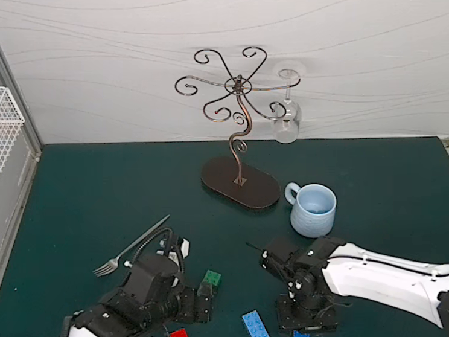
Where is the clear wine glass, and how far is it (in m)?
(286, 121), 1.005 m
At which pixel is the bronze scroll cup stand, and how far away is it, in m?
(233, 182), 1.130 m
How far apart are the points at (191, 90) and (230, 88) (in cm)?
8.6
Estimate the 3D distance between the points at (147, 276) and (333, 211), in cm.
51.5
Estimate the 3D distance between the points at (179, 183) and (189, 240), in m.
0.382
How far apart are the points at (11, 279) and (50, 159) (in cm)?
37.2
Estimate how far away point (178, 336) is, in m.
0.872
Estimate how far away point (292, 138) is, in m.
1.025
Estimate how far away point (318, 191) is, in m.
1.059
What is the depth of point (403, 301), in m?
0.551
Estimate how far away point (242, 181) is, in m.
1.128
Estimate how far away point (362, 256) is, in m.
0.616
